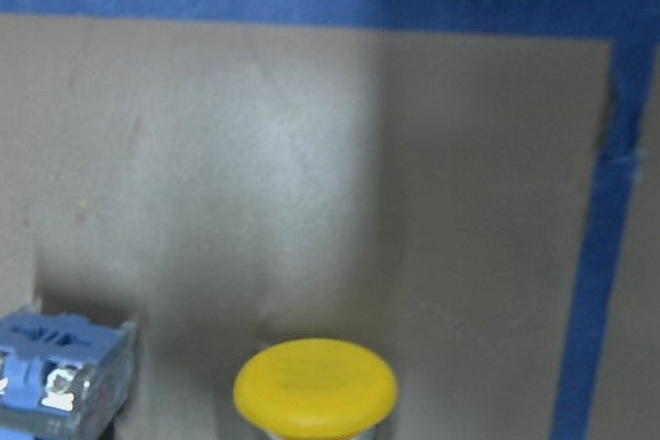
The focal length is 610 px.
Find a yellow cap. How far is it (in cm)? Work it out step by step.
Position in the image: (309, 390)
Edges: (234, 391), (395, 391)
Apparent size = 395 - 234 = 161 px
Physical size ≈ 3.9 cm
Depth = focal length · physical size / apparent size = 610 · 3.9 / 161 = 14.8 cm
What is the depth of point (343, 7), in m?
0.140
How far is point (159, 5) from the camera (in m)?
0.142
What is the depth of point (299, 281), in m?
0.161
